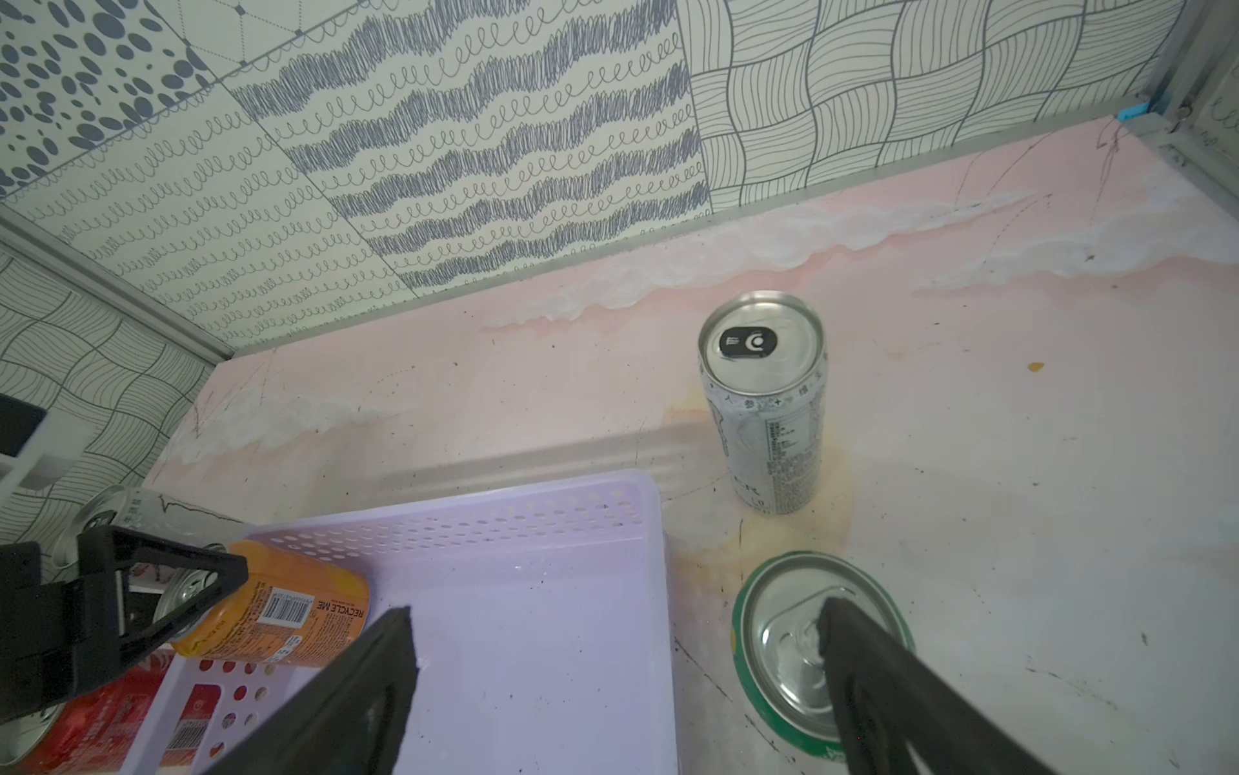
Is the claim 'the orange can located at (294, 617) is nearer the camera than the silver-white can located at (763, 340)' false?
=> yes
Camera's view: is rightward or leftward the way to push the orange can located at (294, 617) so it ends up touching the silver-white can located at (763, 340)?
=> rightward
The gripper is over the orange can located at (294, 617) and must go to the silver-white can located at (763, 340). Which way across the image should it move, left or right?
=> right
